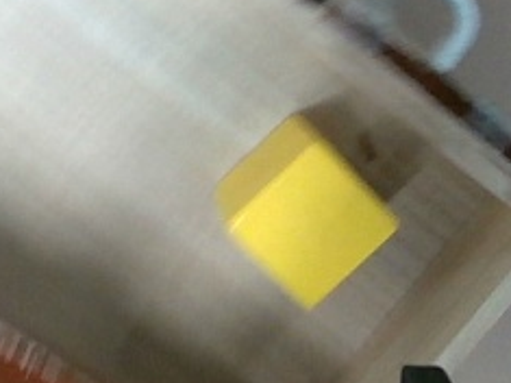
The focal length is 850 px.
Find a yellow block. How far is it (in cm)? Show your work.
Location: (298, 209)
Edge pixels: (247, 154), (354, 269)
Span in the image = sqrt((354 - 247)^2 + (269 - 154)^2) = 157 px
True span: about 6.0 cm
Depth = focal length * true span / span in the image = 850 * 6.0 / 157 = 32.5 cm
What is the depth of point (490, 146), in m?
0.30
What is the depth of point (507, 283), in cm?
32.3
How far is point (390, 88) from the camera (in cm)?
32.2
